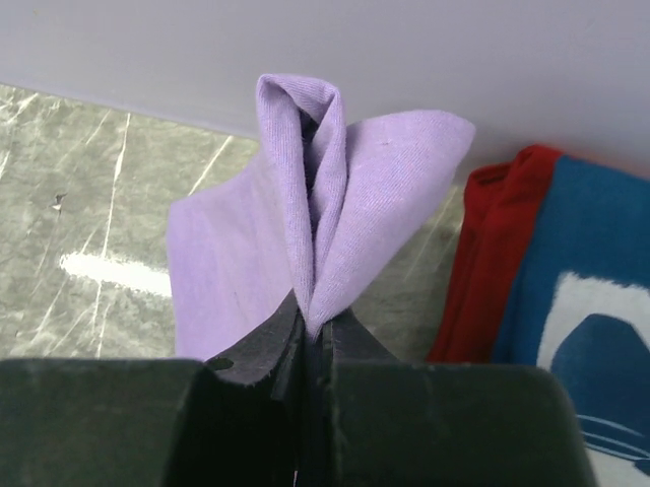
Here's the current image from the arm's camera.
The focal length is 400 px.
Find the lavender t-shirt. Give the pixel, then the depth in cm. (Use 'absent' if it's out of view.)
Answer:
(386,194), 10.7 cm
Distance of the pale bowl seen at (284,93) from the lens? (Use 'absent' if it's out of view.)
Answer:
absent
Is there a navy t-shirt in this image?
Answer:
yes
